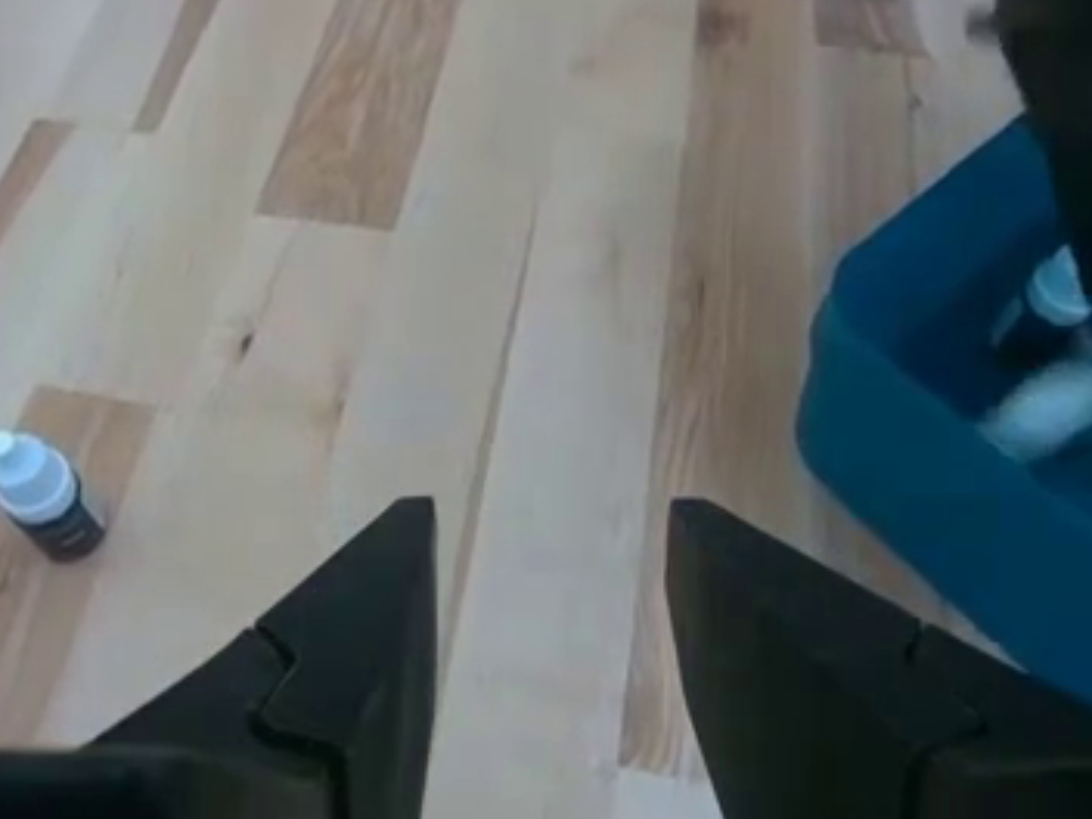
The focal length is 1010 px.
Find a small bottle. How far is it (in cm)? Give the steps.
Pixel: (35, 482)
Edges: (13, 521), (68, 467)
Size in pixels = √((68 − 13)² + (521 − 467)²) = 77 px
True size ≈ 1.8 cm
Depth = focal length × true size / size in pixels = 1010 × 1.8 / 77 = 23.6 cm
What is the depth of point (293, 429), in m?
0.285
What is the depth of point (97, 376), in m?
0.295
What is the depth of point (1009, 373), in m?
0.292
